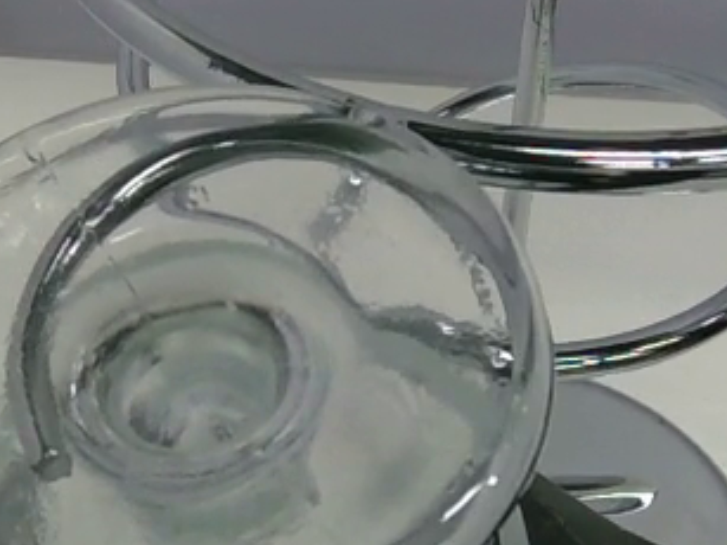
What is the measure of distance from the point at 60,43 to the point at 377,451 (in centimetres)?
54.3

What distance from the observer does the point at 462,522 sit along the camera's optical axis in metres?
0.071

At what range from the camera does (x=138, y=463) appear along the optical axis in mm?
73

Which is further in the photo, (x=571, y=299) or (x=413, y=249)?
(x=571, y=299)

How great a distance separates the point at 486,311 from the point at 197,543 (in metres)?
0.031

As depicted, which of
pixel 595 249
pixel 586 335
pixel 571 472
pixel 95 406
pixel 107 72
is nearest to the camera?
pixel 95 406

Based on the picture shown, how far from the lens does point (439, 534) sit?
7.0 cm

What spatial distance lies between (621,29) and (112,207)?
464 millimetres

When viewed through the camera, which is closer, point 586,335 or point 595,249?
point 586,335

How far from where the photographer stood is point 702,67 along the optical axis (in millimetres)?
511

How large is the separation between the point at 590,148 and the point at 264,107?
0.138 feet

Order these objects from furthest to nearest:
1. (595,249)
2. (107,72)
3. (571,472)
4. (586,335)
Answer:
(107,72)
(595,249)
(586,335)
(571,472)

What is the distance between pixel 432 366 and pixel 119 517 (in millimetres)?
29

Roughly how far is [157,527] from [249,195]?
31 millimetres

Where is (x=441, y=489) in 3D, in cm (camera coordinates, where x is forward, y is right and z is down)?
(7.2, 0.6, 1.7)

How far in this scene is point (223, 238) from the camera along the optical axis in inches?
3.29

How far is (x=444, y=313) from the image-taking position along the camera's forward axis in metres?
0.081

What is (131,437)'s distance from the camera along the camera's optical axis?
0.243ft

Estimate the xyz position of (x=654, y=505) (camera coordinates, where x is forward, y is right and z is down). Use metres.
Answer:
(0.319, 0.097, 0.079)

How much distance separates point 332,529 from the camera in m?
0.070

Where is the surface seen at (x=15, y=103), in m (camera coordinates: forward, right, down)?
(0.474, -0.182, -0.089)

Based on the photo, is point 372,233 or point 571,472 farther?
point 571,472

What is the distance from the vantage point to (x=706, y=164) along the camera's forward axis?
0.110 meters
